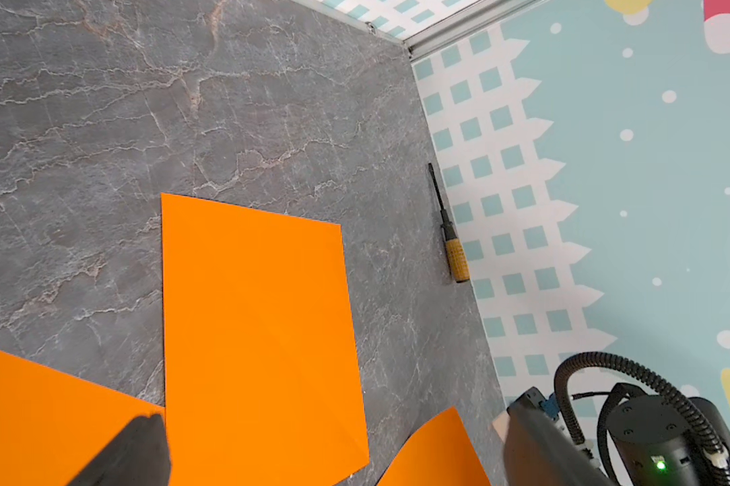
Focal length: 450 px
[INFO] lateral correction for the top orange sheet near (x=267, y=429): Left
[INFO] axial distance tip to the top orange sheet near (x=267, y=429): 13.8 cm
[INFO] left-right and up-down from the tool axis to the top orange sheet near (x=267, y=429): 4.2 cm left / 18.0 cm down
